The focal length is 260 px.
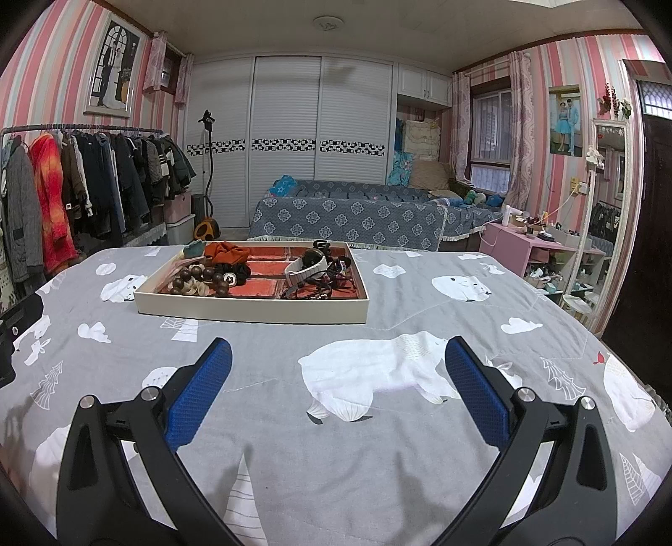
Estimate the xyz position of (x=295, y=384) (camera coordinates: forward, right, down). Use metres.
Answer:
(0.225, -0.038, 0.110)

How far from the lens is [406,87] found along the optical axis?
301.4 cm

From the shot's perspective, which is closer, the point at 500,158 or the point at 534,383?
the point at 534,383

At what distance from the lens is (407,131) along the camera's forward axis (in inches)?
133.45

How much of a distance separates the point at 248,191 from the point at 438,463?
12.209 ft

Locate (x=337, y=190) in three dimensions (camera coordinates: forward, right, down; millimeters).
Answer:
(3261, 19, -987)

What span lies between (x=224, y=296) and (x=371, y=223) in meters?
1.416

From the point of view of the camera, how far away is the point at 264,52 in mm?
2596

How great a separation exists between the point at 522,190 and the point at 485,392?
2672 mm

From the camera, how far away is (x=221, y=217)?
346.8 cm

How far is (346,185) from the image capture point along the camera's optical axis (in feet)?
10.936

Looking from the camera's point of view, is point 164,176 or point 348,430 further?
point 164,176

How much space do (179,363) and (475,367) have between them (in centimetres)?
27.5

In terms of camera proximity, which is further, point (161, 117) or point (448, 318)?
point (161, 117)

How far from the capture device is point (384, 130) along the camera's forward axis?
128.90 inches

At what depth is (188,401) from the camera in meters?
0.061

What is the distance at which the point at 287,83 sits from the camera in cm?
287.3
